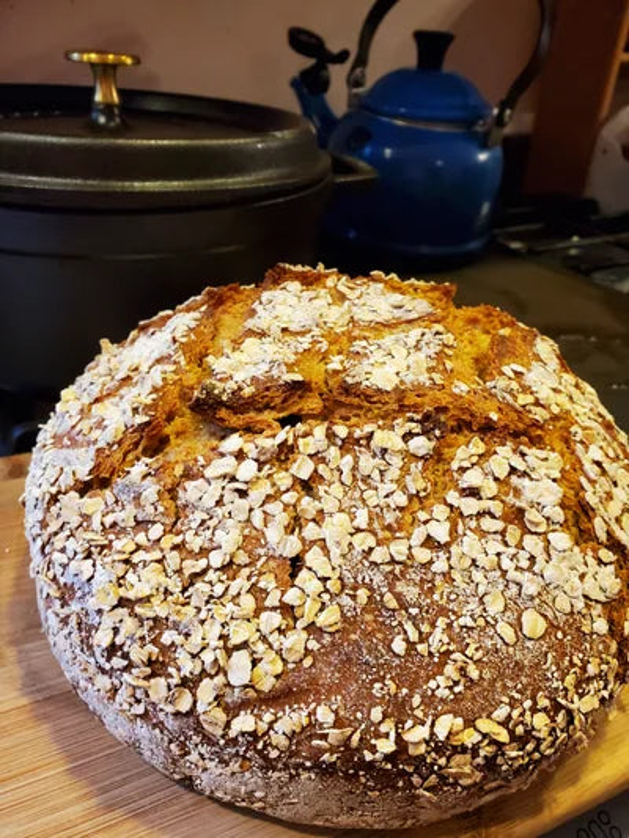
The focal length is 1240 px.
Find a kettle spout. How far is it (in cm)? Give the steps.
Pixel: (315, 110)
Endpoints: (296, 76), (329, 137)
Apparent size = sqrt((329 - 296)^2 + (137 - 76)^2) = 69 px
Physical size ≈ 6.1 cm
Depth = focal length * physical size / apparent size = 1240 * 6.1 / 69 = 109.6 cm
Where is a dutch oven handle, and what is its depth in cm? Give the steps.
Pixel: (104, 84)
Endpoints: (99, 51), (109, 129)
Apparent size = sqrt((109 - 99)^2 + (129 - 51)^2) = 79 px
Physical size ≈ 5.1 cm
Depth = focal length * physical size / apparent size = 1240 * 5.1 / 79 = 80.1 cm
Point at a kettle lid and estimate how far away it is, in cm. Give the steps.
Pixel: (428, 88)
Endpoints: (375, 84), (489, 104)
Apparent size = sqrt((489 - 375)^2 + (104 - 84)^2) = 116 px
Physical size ≈ 9.7 cm
Depth = focal length * physical size / apparent size = 1240 * 9.7 / 116 = 103.7 cm
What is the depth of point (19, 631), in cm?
67.5
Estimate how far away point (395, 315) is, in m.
0.68
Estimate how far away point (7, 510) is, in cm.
73.0
